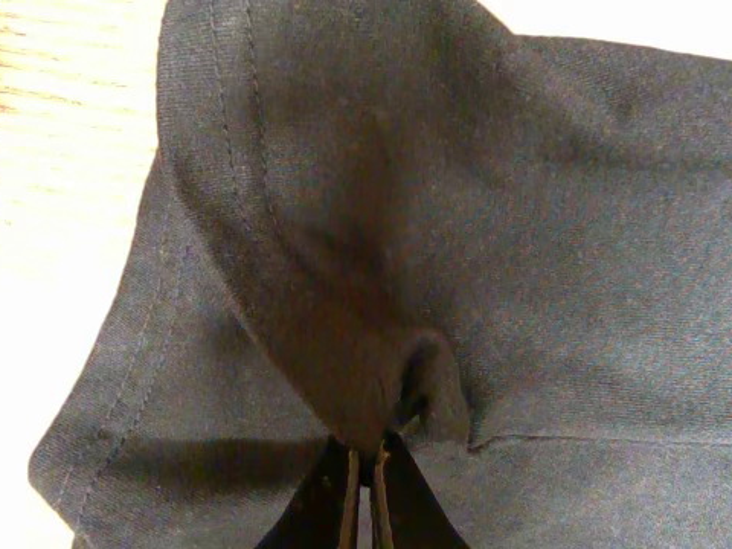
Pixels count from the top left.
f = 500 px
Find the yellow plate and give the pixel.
I can't see the yellow plate here.
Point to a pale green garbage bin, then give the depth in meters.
I don't see the pale green garbage bin anywhere in the frame.
Give a pixel on the black fabric, and its distance along the optical axis in meters.
(336, 305), 0.115 m
